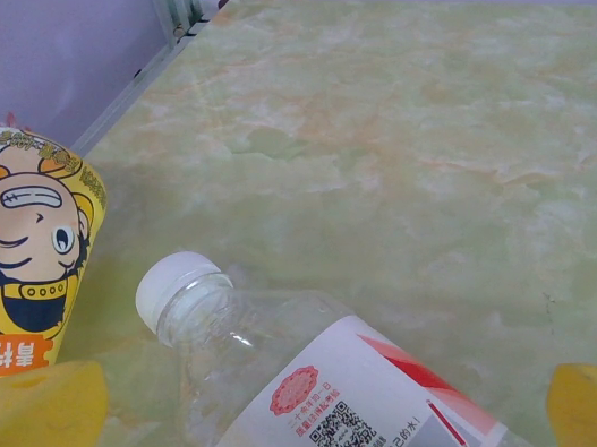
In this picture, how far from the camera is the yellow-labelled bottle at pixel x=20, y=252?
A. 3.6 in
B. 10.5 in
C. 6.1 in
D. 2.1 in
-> C. 6.1 in
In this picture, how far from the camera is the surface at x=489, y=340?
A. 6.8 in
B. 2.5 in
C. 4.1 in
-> A. 6.8 in
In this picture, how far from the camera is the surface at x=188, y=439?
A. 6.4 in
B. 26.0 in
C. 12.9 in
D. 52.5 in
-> A. 6.4 in
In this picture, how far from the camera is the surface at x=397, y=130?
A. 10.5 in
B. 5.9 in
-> A. 10.5 in
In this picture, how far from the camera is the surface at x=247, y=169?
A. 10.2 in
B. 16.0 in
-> A. 10.2 in
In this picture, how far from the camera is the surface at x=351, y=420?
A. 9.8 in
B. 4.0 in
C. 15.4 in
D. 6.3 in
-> B. 4.0 in
